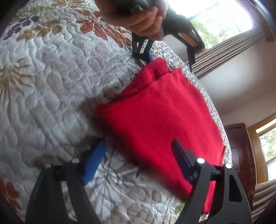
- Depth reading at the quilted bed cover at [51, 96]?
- The quilted bed cover at [51, 96] lies at roughly 8.2 centimetres from the camera.
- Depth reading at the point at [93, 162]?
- The point at [93, 162] lies at roughly 7.4 centimetres from the camera.
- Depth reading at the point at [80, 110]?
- The point at [80, 110] lies at roughly 10.1 centimetres from the camera.
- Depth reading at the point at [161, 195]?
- The point at [161, 195] lies at roughly 11.6 centimetres from the camera.
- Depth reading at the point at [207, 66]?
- The point at [207, 66] lies at roughly 127.1 centimetres from the camera.
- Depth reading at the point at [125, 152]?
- The point at [125, 152] lies at roughly 11.6 centimetres from the camera.
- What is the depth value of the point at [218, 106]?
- In this image, the depth of the point at [218, 106] is roughly 160.4 centimetres.
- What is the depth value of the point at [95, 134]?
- The distance between the camera and the point at [95, 134] comes out to 10.3 centimetres.
